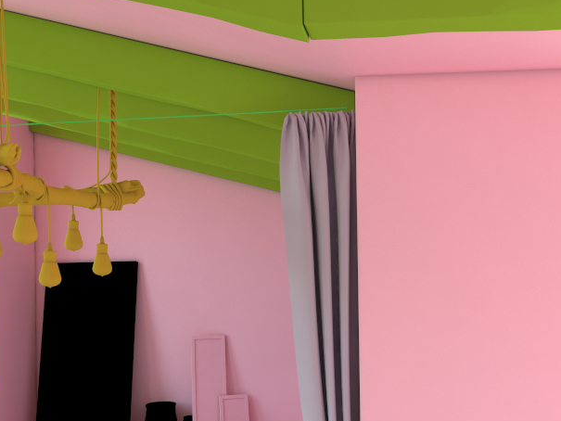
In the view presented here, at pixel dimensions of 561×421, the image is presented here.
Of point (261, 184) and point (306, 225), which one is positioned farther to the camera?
point (261, 184)

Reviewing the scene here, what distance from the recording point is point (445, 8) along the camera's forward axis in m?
2.26

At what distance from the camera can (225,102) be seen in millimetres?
4447

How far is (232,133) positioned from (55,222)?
191 inches

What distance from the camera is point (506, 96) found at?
12.7 feet

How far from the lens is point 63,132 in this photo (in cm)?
1054

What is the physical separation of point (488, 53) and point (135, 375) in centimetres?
772

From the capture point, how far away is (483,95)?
12.8 ft

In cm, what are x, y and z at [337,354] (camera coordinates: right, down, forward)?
(29, 73, 412)

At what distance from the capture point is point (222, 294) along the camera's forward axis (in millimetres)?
10180

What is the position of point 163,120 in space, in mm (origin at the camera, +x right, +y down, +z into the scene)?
(-907, -702, 6596)

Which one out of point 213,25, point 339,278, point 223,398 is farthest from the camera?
point 223,398

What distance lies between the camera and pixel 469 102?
12.8 feet

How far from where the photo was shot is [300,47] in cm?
373

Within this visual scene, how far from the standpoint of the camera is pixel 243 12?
236cm

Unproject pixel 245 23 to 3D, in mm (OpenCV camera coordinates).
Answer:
(-99, -541, 2449)

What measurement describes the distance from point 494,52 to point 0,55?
84.0 inches

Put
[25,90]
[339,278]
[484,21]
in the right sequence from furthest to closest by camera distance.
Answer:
[25,90], [339,278], [484,21]

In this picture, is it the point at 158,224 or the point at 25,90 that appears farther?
the point at 158,224

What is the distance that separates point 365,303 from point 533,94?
50.2 inches

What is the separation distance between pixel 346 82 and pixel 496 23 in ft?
6.28

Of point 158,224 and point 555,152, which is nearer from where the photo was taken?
point 555,152

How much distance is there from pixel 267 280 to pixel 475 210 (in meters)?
6.39
